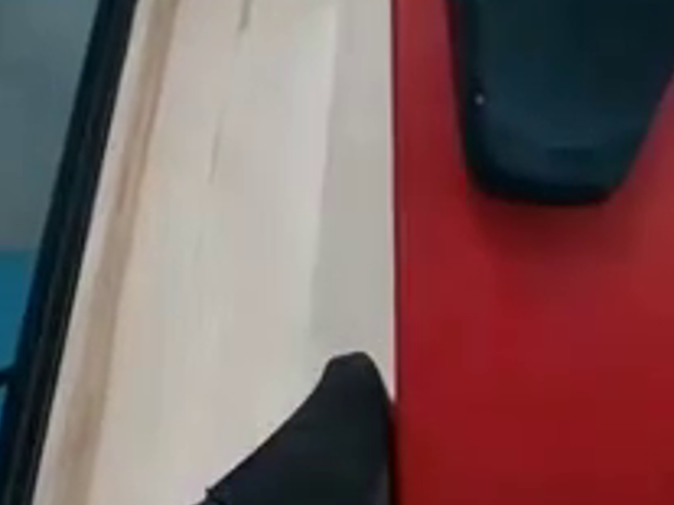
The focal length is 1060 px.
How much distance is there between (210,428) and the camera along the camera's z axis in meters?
0.324

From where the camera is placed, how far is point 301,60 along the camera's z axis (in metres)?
0.380

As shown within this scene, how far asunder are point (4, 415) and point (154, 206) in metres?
0.086

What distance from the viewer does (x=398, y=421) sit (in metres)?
0.090

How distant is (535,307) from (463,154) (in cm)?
1.5

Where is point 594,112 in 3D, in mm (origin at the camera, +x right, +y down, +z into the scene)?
(19, -10, 77)

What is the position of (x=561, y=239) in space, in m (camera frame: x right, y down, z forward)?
(0.019, -0.001, 0.085)

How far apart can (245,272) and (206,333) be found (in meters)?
0.023

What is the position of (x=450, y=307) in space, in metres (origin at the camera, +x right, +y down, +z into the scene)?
(0.010, 0.005, 0.088)

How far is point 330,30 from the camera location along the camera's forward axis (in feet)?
1.245

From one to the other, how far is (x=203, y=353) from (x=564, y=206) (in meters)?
0.265

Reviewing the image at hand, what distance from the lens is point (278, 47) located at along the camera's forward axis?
0.389 m

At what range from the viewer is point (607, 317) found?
3.37 inches

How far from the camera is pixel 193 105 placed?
397 millimetres

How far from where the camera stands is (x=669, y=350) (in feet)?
0.280

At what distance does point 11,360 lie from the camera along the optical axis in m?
0.381
